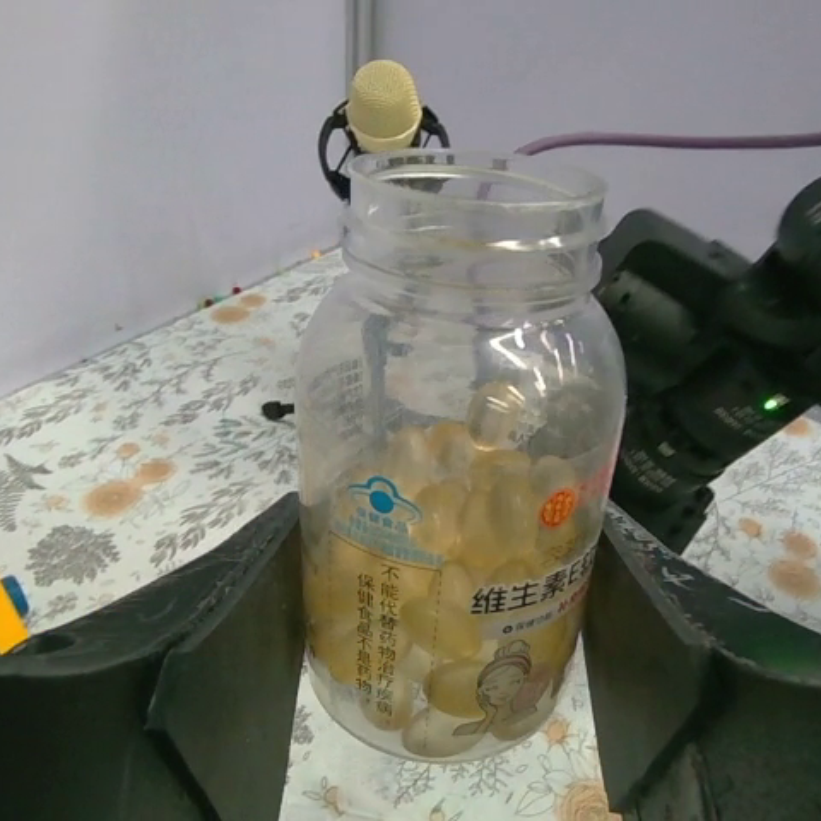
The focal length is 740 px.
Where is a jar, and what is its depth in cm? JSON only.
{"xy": [459, 366], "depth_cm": 9.4}
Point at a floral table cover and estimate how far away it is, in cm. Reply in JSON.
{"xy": [117, 466], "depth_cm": 59.7}
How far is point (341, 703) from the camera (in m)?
0.123
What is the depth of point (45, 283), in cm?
66.5
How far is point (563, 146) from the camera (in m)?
0.803
